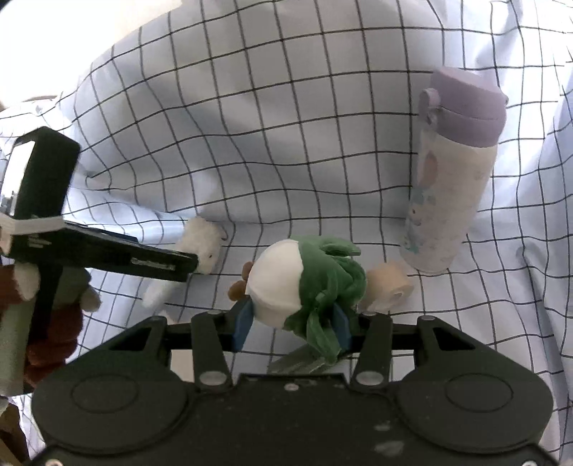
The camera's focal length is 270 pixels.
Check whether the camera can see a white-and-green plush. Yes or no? Yes.
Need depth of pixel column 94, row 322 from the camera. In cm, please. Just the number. 25.3
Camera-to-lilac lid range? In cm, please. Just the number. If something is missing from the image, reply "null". 11.3
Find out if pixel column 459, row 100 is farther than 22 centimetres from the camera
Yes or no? No.
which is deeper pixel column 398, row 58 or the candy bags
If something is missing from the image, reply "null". null
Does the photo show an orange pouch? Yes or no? No.
